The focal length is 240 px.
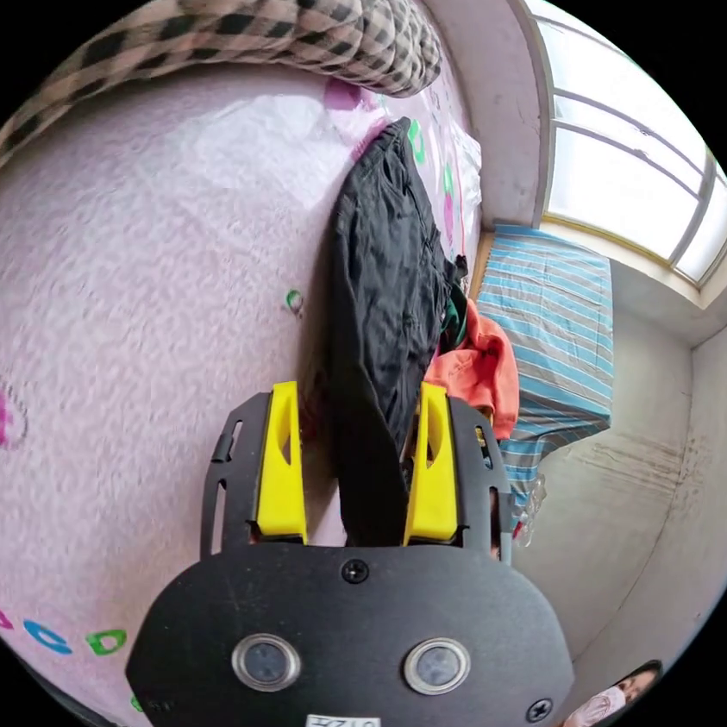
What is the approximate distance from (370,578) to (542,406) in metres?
1.301

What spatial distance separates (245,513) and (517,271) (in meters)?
1.602

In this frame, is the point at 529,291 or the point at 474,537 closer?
the point at 474,537

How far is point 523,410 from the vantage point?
3.414 feet

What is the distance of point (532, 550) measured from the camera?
3.729 feet

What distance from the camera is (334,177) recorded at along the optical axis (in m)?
0.161

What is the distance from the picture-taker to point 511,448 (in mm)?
1024

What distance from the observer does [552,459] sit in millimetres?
1302

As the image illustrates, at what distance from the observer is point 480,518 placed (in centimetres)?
6.0

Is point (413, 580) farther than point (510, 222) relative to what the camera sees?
No

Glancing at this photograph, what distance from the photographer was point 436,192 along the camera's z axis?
0.436 m

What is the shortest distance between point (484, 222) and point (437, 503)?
1.948 meters

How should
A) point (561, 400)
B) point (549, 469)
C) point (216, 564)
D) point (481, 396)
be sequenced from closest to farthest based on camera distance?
point (216, 564) → point (481, 396) → point (561, 400) → point (549, 469)

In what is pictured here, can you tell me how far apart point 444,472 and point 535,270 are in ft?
5.263

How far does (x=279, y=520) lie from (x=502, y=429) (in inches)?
26.93

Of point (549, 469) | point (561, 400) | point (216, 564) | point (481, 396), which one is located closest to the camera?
point (216, 564)

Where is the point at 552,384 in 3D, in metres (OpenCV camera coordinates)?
(0.905, 0.074, 0.962)

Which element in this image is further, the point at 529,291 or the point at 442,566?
the point at 529,291

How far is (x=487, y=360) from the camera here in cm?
68.3

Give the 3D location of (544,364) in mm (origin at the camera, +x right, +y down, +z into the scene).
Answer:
(877, -17, 996)

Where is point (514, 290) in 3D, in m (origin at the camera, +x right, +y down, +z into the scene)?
(0.829, -0.417, 1.174)

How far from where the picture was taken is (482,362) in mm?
685

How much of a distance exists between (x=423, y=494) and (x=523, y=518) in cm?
138.1
